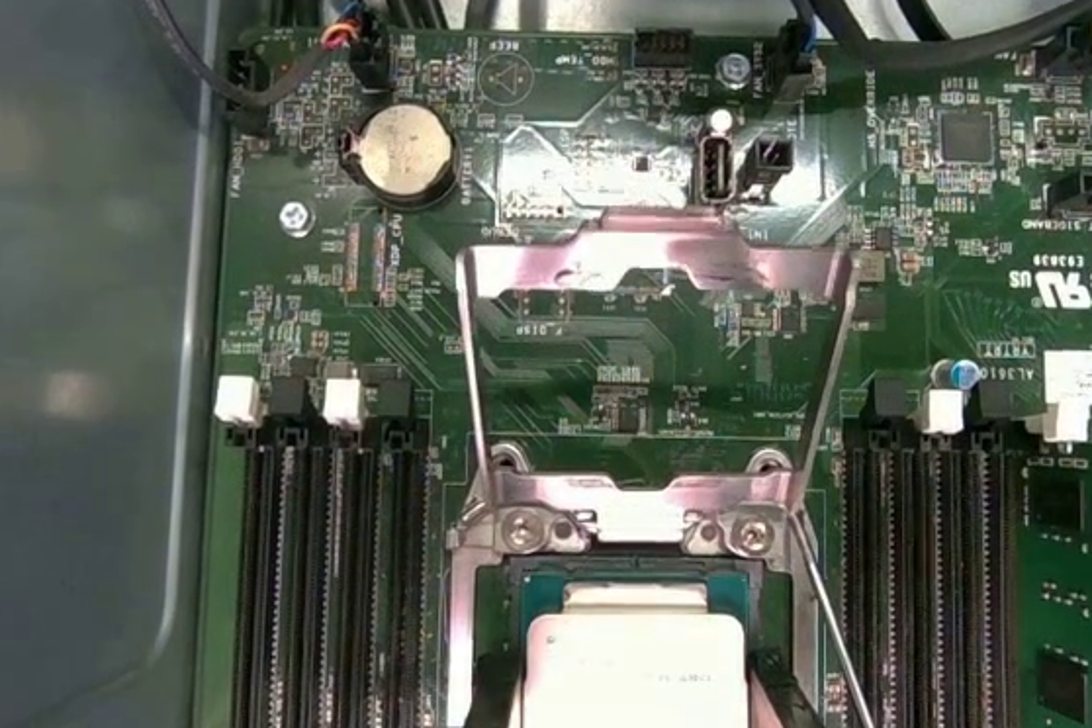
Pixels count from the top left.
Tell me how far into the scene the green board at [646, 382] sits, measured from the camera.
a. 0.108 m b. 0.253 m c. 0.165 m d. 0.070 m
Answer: c
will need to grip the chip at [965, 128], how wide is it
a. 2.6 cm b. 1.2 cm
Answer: b
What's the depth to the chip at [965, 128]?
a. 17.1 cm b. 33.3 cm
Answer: a
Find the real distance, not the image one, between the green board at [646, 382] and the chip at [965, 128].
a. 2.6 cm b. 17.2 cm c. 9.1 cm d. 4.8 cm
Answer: c
